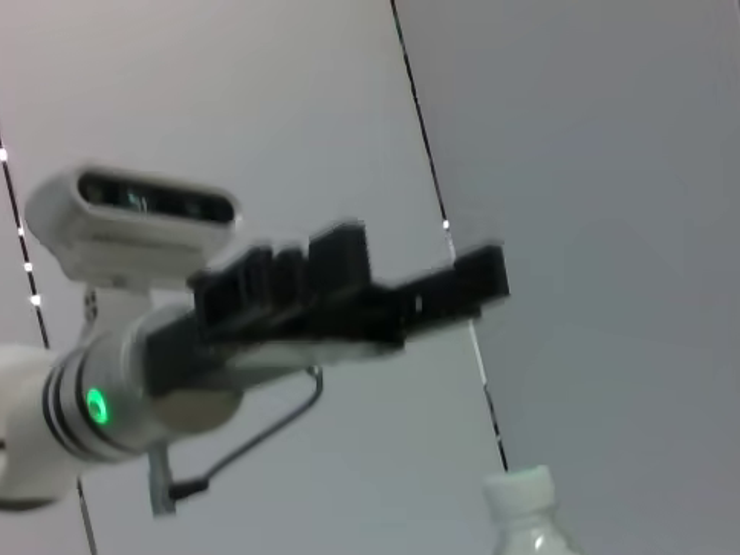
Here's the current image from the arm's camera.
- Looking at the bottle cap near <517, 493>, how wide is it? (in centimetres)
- 1.9 centimetres
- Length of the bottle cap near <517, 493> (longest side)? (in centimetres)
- 3.2 centimetres
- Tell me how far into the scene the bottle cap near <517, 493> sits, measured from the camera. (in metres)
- 0.419 metres
